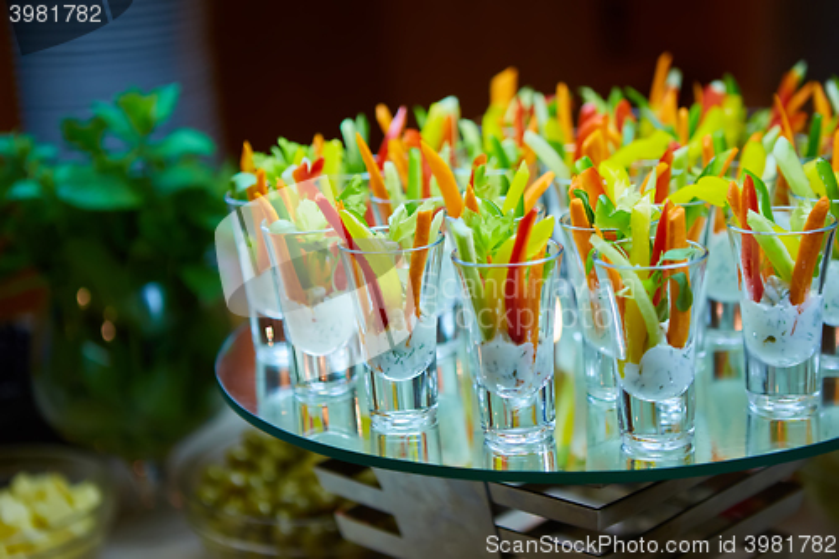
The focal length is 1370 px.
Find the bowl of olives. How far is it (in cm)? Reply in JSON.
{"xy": [262, 502], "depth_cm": 86.6}
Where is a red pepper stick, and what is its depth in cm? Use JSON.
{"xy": [517, 281], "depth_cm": 60.9}
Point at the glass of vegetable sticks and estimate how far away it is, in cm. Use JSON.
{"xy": [655, 333], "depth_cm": 60.4}
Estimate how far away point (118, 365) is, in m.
0.941
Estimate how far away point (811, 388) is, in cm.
65.2
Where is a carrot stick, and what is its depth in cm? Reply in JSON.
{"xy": [675, 313], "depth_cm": 60.3}
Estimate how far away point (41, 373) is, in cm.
95.5
